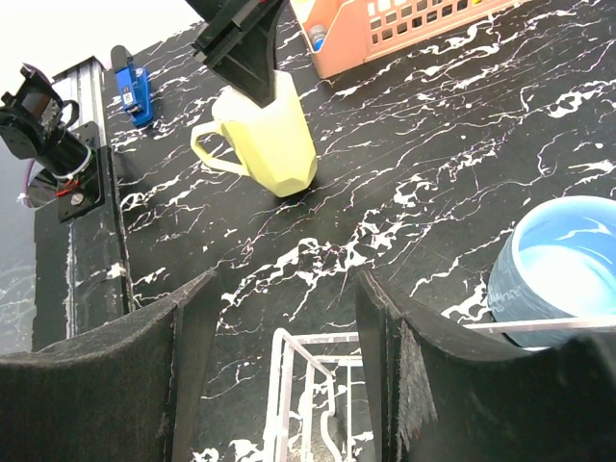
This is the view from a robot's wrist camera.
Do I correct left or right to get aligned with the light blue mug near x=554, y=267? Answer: right
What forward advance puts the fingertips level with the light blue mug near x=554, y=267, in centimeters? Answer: 9.4 centimeters
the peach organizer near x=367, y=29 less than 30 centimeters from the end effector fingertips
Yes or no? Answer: no
